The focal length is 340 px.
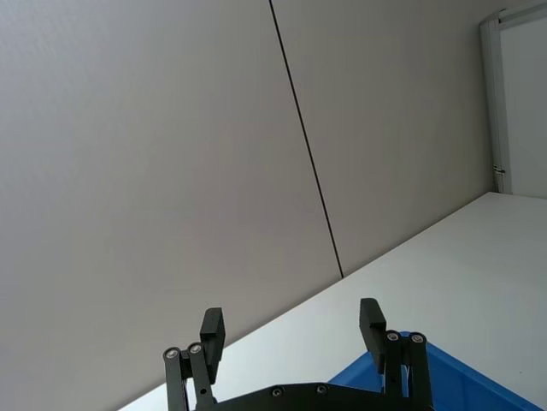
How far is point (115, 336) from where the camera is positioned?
45.6 cm

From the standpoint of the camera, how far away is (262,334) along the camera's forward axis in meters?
0.520

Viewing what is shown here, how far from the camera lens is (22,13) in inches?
14.45

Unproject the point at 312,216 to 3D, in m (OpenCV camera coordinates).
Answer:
(0.063, 0.026, 0.568)

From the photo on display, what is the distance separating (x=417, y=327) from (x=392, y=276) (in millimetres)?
123

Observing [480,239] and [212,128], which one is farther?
[480,239]

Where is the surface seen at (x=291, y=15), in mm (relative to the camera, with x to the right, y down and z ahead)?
(24, -276, 501)

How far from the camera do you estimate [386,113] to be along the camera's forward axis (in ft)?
1.982

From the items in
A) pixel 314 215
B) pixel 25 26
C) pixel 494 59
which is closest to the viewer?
pixel 25 26

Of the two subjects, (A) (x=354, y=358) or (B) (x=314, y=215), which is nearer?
(A) (x=354, y=358)

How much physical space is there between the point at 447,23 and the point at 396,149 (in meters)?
0.264

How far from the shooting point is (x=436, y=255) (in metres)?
0.587

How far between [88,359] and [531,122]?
2.764 feet

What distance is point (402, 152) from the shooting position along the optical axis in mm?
634

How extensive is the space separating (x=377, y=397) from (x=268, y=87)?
451 millimetres

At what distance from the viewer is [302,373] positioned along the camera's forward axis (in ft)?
1.406

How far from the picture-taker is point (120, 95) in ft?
1.375

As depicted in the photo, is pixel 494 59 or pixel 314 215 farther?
pixel 494 59

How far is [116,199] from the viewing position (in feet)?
1.423

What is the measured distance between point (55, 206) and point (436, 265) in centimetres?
56.8

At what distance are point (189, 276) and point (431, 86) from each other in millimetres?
558

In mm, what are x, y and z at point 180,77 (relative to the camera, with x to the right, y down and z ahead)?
(-126, -164, 447)

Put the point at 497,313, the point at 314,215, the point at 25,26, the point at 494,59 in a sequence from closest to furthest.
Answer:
the point at 25,26
the point at 497,313
the point at 314,215
the point at 494,59
